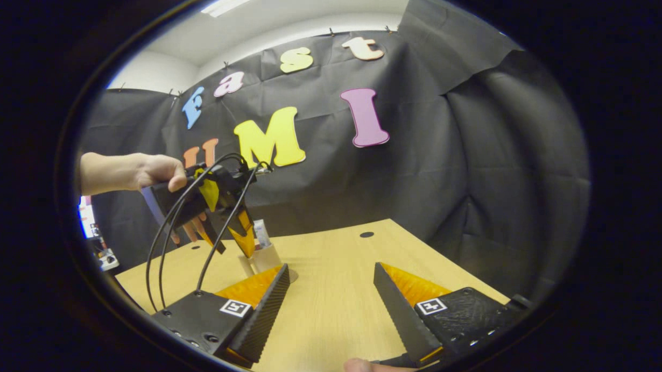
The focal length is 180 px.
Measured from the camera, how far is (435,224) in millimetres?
630

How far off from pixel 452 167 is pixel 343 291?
663mm

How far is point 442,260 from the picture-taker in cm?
28.9

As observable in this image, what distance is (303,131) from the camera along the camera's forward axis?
71.6cm

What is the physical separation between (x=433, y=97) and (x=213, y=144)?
1192mm

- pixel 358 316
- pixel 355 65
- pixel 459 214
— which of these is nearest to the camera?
pixel 358 316

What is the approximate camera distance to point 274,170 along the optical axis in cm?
72.6

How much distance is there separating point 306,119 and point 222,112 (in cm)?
58.9

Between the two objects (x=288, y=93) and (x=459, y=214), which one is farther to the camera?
(x=288, y=93)

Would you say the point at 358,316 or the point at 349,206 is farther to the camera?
the point at 349,206

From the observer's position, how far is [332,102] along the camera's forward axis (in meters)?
0.690

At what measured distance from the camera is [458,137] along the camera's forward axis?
56.6cm

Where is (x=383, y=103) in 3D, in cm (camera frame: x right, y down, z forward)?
(22.3, -40.3, 63.6)

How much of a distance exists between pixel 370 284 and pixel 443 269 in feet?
0.520

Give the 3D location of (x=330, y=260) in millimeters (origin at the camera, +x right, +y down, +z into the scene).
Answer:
(-3, 230, 430)

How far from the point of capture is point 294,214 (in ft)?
2.357

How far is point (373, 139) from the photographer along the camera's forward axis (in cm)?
64.6

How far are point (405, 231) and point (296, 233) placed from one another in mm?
455

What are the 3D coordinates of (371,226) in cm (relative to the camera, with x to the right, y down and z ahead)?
(15.9, 18.0, 64.6)

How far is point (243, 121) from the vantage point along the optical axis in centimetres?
78.1

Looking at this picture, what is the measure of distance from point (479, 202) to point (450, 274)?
1.618ft

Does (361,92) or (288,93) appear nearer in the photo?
(361,92)

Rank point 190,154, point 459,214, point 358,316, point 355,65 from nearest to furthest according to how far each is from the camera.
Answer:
point 358,316, point 459,214, point 355,65, point 190,154
